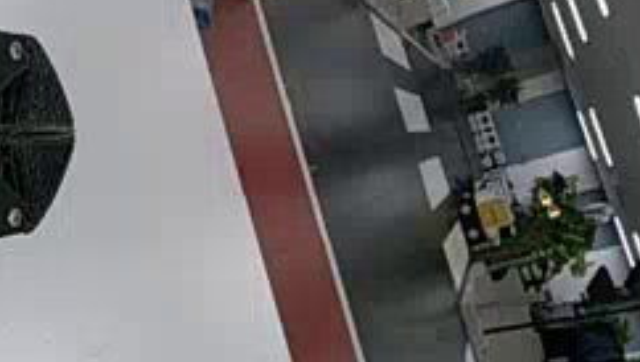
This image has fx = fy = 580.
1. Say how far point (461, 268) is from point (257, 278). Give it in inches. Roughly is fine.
293 in
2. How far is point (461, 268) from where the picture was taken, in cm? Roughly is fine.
770 cm
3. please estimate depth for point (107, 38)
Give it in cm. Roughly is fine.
45 cm
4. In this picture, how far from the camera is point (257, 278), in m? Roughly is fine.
0.58 m
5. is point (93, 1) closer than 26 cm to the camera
No
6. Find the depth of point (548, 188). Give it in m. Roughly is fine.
10.04 m
